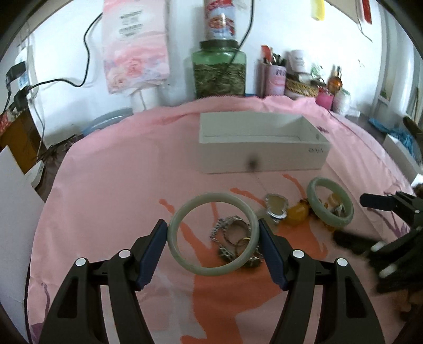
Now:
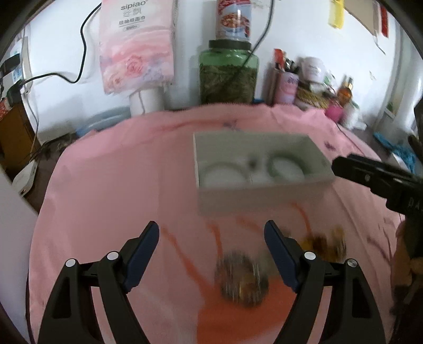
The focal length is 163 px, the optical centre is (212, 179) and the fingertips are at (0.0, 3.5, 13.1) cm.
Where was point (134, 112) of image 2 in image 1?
[135, 110]
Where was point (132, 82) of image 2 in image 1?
[133, 81]
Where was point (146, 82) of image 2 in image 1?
[146, 80]
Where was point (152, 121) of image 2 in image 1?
[153, 114]
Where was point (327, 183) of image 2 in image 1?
[322, 155]
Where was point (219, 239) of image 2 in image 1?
[215, 205]
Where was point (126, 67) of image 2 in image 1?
[128, 68]
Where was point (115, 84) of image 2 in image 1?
[118, 83]
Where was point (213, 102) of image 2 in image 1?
[207, 96]
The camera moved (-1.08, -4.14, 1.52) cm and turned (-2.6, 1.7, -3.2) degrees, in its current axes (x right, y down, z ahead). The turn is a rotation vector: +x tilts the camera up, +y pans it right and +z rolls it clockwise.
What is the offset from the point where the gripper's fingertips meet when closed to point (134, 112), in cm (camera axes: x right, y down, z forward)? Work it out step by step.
Match in image 1: (135, 110)
Lens distortion: too large to triangulate
Estimated depth ≈ 27.2 cm
Right of the camera ≈ -15.2 cm
Down from the camera ≈ -13.1 cm
From the fingertips = (right, down, depth) - fingertips = (-15.2, -13.1, 27.2) - (0.0, 3.5, 13.1) = (-15.2, -16.6, 14.1) cm
Would the fingertips close on that exact spot? no
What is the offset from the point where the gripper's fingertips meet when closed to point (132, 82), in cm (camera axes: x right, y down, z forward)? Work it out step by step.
Match in image 1: (133, 81)
Lens distortion: too large to triangulate
Estimated depth ≈ 20.6 cm
Right of the camera ≈ -12.9 cm
Down from the camera ≈ -15.8 cm
From the fingertips = (right, down, depth) - fingertips = (-12.9, -15.8, 20.6) - (0.0, 3.5, 13.1) = (-12.9, -19.3, 7.5) cm
Would the fingertips close on that exact spot? no
